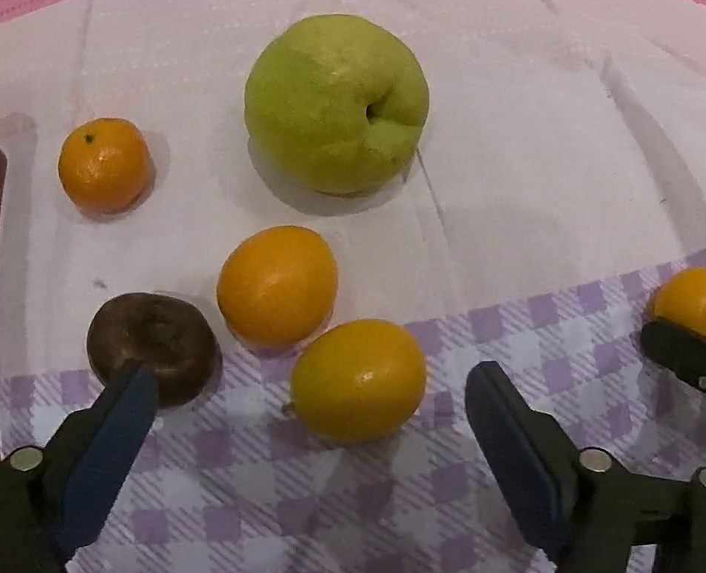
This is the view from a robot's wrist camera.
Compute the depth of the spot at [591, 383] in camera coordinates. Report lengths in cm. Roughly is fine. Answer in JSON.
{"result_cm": 16}
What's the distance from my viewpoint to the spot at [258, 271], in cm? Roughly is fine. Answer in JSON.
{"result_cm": 13}
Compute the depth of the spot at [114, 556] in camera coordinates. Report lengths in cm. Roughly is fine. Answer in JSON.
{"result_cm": 12}
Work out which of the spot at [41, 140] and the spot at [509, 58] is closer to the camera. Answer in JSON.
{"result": "spot at [41, 140]"}
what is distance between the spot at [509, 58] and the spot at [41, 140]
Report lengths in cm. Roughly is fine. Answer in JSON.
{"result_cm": 25}
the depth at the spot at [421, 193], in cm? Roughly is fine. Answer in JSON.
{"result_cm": 18}
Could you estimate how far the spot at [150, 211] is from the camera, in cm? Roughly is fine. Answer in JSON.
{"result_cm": 17}
